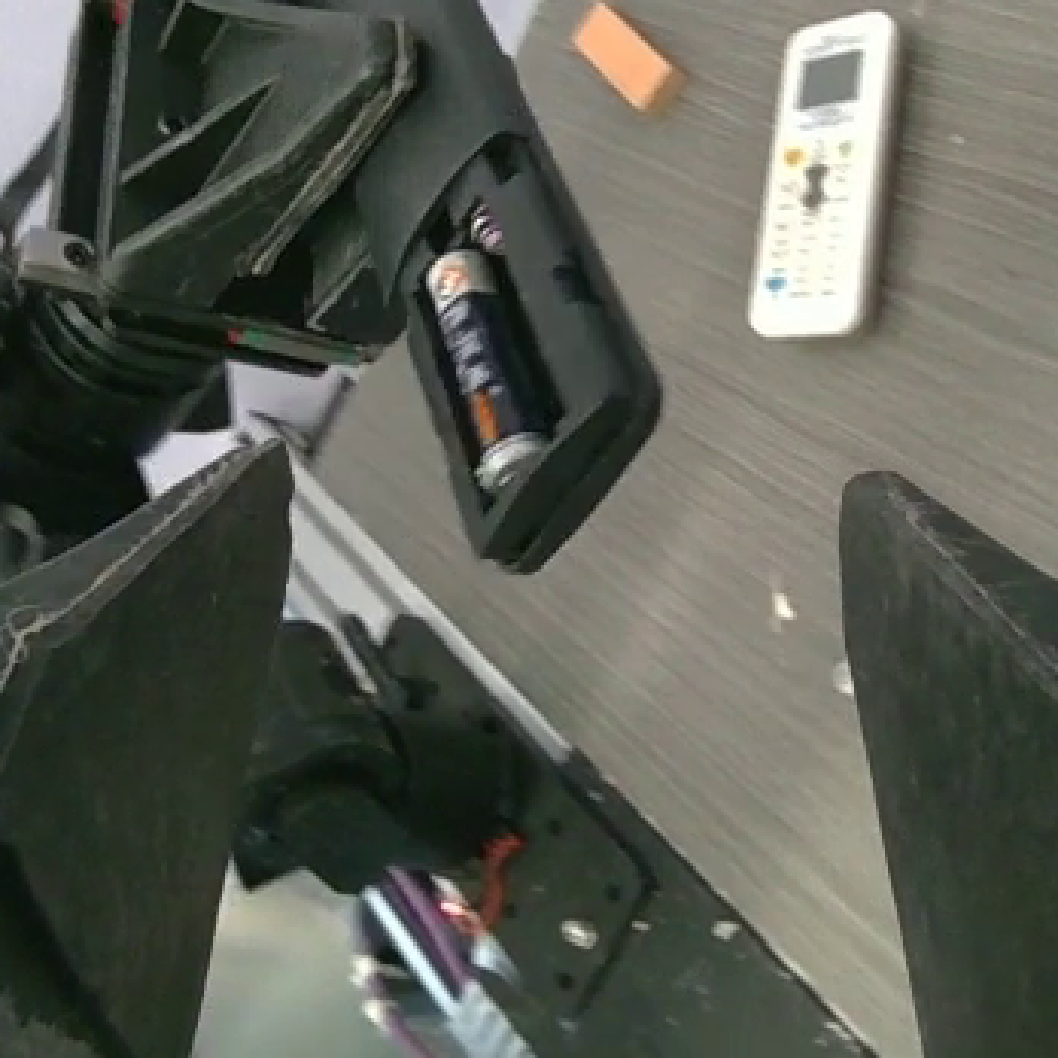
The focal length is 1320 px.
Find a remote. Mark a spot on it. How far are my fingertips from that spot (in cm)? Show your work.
Where the fingertips would meet: pixel (558, 494), depth: about 14.9 cm
Remote: pixel (840, 53), depth: about 52.1 cm
Ahead = object depth - fingertip depth = 52.1 - 14.9 = 37.2 cm
Right of the fingertips: about 10.4 cm
Down from the fingertips: about -13.2 cm
Total distance = sqrt(ahead^2 + right^2 + down^2) = sqrt(37.2^2 + 10.4^2 + (-13.2)^2) = 40.8 cm
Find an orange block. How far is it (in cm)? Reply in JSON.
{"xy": [609, 38], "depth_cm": 63.7}
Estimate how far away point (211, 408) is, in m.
0.383
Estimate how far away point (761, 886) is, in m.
0.465
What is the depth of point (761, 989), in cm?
45.2
